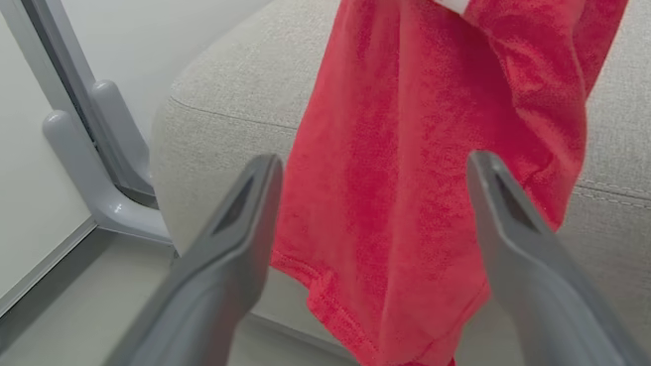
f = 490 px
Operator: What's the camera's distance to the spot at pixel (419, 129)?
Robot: 6.8 inches.
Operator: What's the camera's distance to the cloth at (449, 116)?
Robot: 6.5 inches.
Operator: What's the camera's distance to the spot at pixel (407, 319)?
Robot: 8.2 inches.
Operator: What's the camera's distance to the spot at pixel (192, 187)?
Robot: 17.1 inches.
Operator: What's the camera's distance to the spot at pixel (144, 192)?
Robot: 31.1 inches.
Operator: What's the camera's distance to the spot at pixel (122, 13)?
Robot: 27.6 inches.
